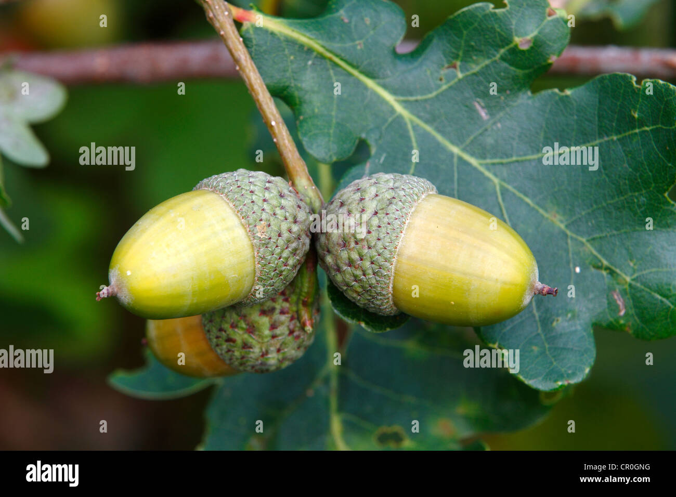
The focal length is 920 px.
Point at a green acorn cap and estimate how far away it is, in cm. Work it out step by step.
Location: (378, 238)
Endpoints: (351, 299), (389, 173)
Size in the image = sqrt((389 - 351)**2 + (299 - 173)**2) = 132 px
True size ~ 1.7 cm
Depth = focal length * true size / size in the image = 920 * 1.7 / 132 = 11.8 cm
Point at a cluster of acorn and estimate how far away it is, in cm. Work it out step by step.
Location: (276, 267)
Endpoints: (96, 294), (529, 250)
Size in the image = sqrt((529 - 96)**2 + (294 - 250)**2) = 435 px
True size ~ 5.7 cm
Depth = focal length * true size / size in the image = 920 * 5.7 / 435 = 12.1 cm
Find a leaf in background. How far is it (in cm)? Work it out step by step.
Location: (372, 395)
Endpoints: (207, 409), (537, 393)
Size in the image = sqrt((537 - 207)**2 + (409 - 393)**2) = 330 px
True size ~ 6.0 cm
Depth = focal length * true size / size in the image = 920 * 6.0 / 330 = 16.7 cm
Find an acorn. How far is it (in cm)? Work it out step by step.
Location: (426, 254)
Endpoints: (326, 218), (556, 292)
Size in the image = sqrt((556 - 326)**2 + (292 - 218)**2) = 242 px
True size ~ 3.1 cm
Depth = focal length * true size / size in the image = 920 * 3.1 / 242 = 11.8 cm
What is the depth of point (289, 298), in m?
0.130
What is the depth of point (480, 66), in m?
0.137
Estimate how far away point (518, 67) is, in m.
0.135
